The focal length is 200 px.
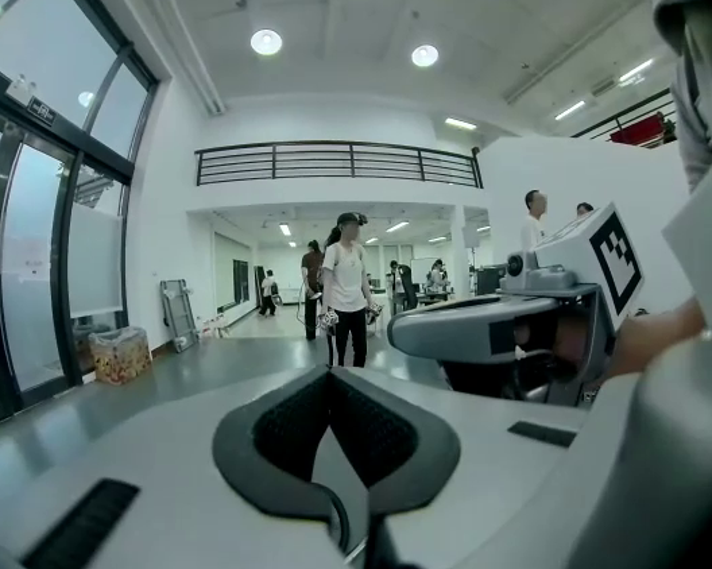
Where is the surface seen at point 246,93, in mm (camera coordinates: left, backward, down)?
(2235, -2889, -4107)

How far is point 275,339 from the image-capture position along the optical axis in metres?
3.464

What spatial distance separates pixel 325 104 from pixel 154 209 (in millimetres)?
4013

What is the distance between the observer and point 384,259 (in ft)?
20.553

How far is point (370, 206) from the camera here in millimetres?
3953

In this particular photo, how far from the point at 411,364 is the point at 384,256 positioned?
14.162 ft

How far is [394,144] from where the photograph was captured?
380.4cm

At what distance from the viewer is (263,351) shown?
2.842m

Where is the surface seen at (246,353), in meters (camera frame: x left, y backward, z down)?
(1.595, -2.694, 1.065)

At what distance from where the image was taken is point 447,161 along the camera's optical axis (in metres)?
4.110

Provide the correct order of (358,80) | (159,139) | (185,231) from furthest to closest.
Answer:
(358,80) > (185,231) > (159,139)

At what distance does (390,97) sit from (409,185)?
2354 mm

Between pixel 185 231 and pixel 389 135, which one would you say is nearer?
pixel 185 231

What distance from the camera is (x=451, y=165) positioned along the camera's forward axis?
416.7 cm

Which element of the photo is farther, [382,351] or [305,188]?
[305,188]

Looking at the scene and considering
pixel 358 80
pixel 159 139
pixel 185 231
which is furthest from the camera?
pixel 358 80

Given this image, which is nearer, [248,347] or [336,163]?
[248,347]

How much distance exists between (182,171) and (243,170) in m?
1.171

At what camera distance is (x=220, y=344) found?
9.751 feet

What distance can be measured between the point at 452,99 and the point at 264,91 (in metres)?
4.699

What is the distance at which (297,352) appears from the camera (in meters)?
2.840

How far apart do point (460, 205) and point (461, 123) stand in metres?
2.877

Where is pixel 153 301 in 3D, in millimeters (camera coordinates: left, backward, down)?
(2872, -2090, 312)
